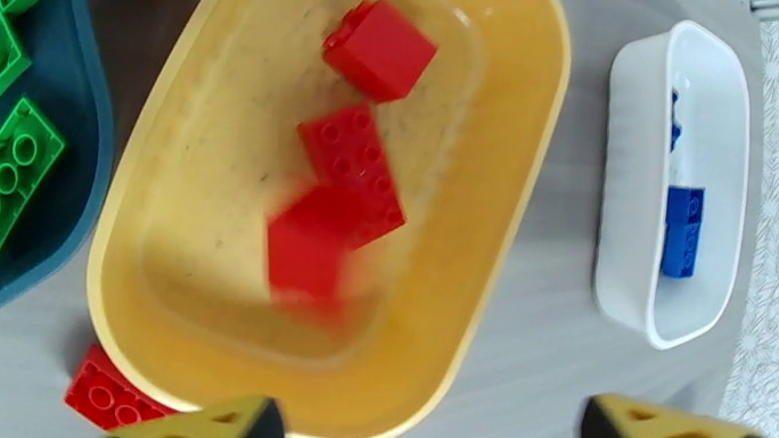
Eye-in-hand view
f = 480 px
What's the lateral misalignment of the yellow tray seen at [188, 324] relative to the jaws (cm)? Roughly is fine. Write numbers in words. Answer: Eleven centimetres to the left
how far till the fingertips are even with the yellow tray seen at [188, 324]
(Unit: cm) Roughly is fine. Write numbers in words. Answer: Ten centimetres
